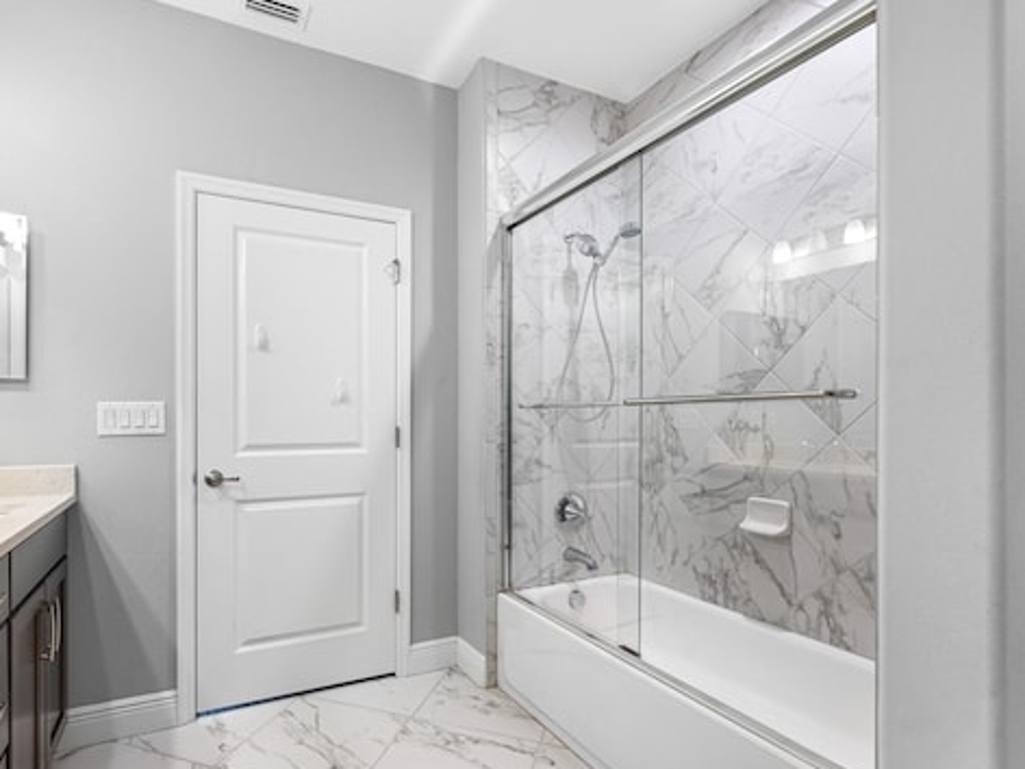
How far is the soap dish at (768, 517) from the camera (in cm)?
203.5
